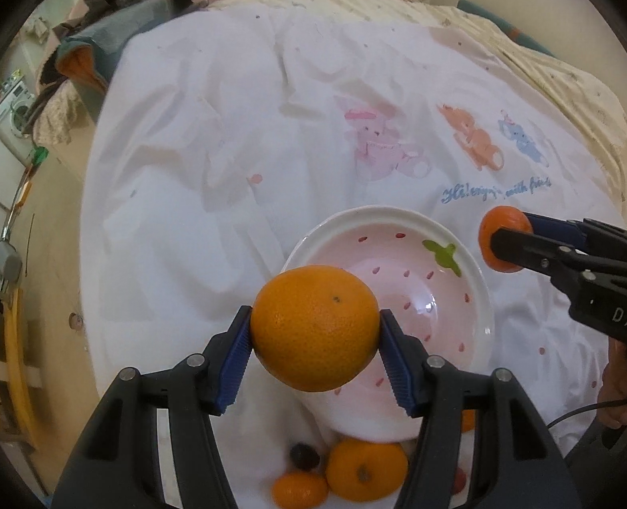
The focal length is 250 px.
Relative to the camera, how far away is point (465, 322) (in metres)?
0.196

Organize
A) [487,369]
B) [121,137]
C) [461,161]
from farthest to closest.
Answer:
[461,161] > [121,137] > [487,369]

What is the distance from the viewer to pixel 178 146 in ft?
0.739

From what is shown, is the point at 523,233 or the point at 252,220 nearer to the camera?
the point at 523,233

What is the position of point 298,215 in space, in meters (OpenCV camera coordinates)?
(-0.014, -0.036, 0.221)

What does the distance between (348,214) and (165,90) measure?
296 mm

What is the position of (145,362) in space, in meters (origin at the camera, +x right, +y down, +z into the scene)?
(-0.135, 0.088, 0.152)

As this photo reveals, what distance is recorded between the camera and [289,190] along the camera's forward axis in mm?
228

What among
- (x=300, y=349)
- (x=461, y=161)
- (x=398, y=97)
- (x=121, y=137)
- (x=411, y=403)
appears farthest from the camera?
(x=398, y=97)

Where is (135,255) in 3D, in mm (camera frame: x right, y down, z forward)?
(-158, 2, 179)

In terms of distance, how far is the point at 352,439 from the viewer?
141mm

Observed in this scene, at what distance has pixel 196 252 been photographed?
194mm

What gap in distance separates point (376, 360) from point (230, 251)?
0.152 meters

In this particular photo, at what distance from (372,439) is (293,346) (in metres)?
0.116

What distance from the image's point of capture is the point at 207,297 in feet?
0.597

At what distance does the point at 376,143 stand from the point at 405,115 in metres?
0.081

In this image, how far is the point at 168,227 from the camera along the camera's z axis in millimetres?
196

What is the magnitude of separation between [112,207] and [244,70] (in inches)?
10.92

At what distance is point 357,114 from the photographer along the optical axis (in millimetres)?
287

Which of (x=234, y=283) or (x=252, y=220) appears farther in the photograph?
(x=252, y=220)

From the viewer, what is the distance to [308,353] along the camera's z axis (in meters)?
0.088

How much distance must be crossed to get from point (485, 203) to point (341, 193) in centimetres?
17.9

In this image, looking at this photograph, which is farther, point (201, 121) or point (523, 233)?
point (201, 121)
